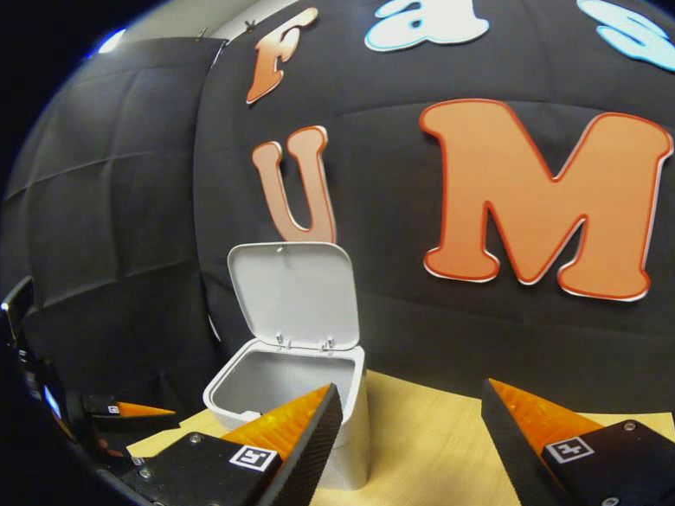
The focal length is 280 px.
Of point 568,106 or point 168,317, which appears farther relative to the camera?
point 168,317

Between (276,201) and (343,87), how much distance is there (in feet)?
1.036

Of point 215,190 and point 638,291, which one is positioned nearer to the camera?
point 638,291

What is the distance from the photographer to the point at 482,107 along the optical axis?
11.85 inches

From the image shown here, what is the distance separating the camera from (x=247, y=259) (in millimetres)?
404

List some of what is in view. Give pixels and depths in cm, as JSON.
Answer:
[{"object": "bin", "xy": [295, 384], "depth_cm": 48.6}]

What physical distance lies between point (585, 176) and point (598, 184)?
0.89 inches

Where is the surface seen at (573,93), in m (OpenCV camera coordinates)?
(0.287, -0.259, 0.205)

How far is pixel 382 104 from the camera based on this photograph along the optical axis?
399 millimetres

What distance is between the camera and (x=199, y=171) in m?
0.817

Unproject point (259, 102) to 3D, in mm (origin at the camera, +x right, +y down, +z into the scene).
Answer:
(-218, -419, 575)

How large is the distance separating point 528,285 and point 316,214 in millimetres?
414

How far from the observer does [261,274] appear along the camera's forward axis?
411 mm

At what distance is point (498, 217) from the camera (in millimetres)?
341

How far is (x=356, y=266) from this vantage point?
543mm

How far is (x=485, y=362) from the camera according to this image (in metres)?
0.443

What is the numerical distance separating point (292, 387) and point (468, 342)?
364 millimetres
